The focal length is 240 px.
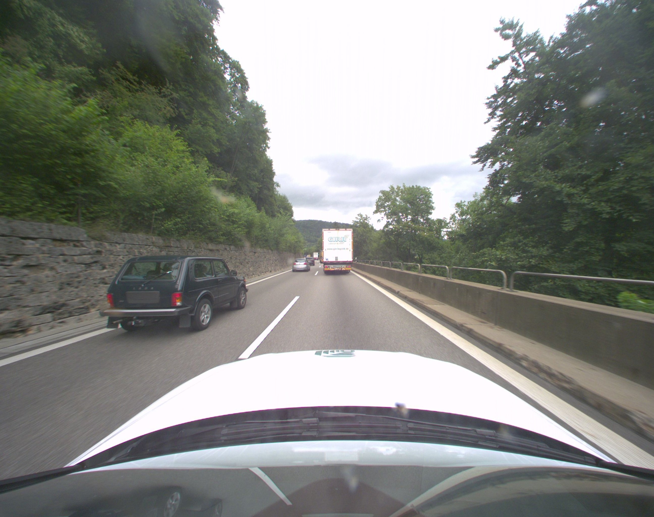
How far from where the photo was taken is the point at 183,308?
449cm

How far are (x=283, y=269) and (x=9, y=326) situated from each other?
2628 centimetres

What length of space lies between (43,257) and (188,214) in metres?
6.37

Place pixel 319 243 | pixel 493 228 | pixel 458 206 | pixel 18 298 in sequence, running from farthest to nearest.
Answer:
1. pixel 458 206
2. pixel 319 243
3. pixel 493 228
4. pixel 18 298

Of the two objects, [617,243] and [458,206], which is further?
[458,206]

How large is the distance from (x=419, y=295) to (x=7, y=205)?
35.5ft

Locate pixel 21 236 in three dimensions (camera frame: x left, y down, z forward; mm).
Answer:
(6425, -428, 5062)

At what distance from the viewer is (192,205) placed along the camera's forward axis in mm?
11214

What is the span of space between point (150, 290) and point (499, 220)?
1622 centimetres

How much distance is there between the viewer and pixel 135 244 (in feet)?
26.5

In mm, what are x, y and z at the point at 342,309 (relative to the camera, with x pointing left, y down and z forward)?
(-319, 1515, 7215)

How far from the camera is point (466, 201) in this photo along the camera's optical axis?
39.7 meters

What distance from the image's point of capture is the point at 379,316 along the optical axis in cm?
625

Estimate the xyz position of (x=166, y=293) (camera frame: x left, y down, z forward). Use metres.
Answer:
(2.77, 0.60, 4.10)

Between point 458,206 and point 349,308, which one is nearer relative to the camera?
point 349,308

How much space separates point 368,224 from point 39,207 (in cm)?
5069

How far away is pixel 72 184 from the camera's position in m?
6.36

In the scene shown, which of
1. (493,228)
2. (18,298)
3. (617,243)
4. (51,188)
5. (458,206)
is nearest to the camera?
(18,298)

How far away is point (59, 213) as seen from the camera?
600cm

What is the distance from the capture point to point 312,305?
7832mm

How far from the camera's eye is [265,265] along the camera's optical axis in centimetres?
2286

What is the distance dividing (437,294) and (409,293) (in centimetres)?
129

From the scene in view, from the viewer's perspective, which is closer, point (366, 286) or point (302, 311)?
point (302, 311)
